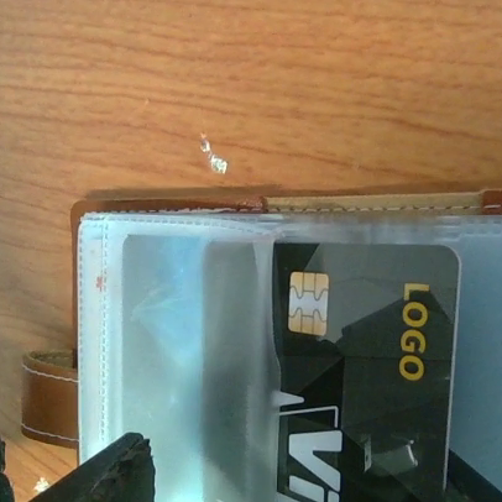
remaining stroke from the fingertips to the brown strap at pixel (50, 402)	0.028m.
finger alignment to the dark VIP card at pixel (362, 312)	0.012m to the right, 0.033m up.
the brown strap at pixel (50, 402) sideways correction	0.063m to the left.
